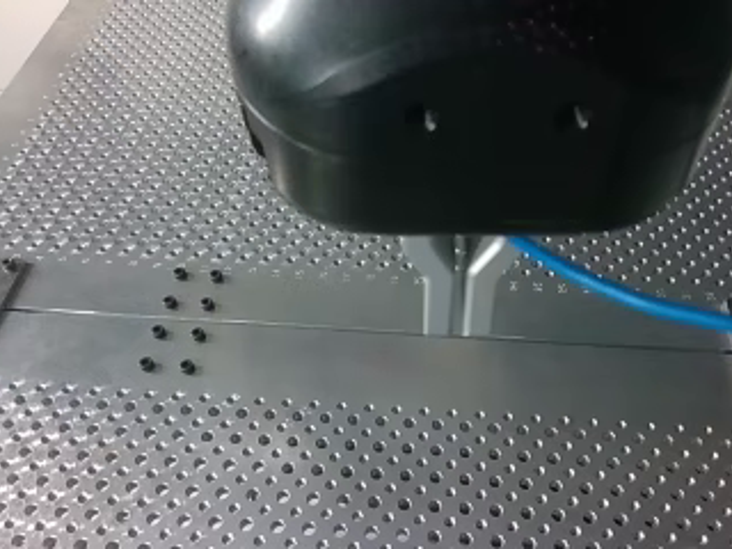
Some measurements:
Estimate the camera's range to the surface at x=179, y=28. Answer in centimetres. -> 84.2 centimetres
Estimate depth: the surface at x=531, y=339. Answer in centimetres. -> 53.4 centimetres
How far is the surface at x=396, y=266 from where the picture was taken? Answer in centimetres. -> 58.9 centimetres
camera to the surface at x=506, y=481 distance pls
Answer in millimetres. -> 457 millimetres
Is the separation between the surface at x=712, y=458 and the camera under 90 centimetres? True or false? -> True
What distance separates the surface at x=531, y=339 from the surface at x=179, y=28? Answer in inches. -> 22.6 inches
